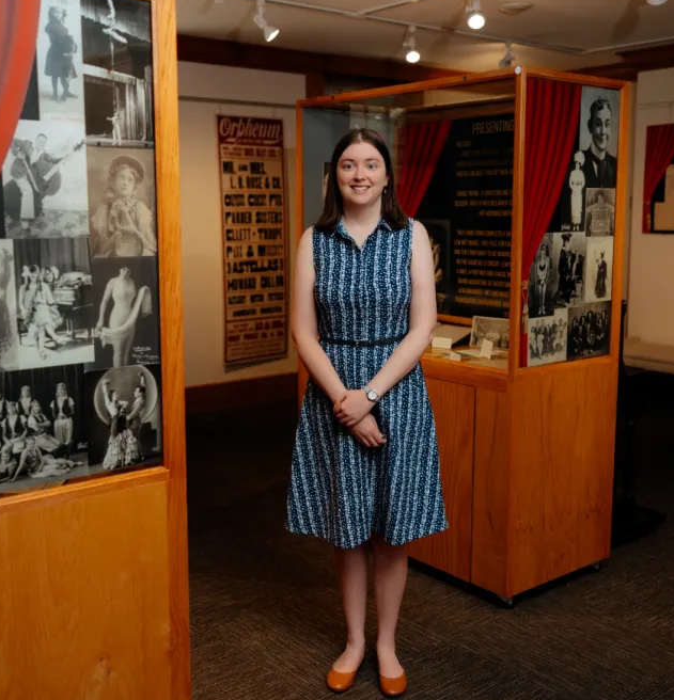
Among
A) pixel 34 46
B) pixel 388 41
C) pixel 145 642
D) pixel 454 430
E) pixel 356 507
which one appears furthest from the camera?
pixel 388 41

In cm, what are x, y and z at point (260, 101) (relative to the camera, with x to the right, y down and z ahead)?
(-56, -181, 626)

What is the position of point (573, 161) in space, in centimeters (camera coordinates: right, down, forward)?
(87, -70, 317)

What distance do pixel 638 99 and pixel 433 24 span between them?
7.38 feet

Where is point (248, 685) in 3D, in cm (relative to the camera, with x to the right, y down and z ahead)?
(-27, 103, 266)

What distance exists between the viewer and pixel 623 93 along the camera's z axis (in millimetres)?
3300

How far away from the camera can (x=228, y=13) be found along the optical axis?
513cm

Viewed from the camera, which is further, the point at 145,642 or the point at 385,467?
the point at 385,467

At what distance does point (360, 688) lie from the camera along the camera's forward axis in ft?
8.65

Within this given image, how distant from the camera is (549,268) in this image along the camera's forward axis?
10.3 feet

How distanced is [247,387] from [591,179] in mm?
3750

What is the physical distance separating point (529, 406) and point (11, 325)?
1.97m

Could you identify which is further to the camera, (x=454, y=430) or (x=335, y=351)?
(x=454, y=430)

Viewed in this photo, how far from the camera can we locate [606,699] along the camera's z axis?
258cm

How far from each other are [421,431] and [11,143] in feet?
4.48

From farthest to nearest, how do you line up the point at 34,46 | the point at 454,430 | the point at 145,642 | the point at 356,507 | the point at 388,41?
the point at 388,41, the point at 454,430, the point at 356,507, the point at 145,642, the point at 34,46

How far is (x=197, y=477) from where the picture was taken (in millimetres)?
4800

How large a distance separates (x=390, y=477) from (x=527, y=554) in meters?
1.01

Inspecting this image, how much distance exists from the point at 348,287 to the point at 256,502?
2234 millimetres

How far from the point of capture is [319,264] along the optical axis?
246 centimetres

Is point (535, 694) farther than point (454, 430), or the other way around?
point (454, 430)

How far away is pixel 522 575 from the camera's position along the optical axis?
3.20m

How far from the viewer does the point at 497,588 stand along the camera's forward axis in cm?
319
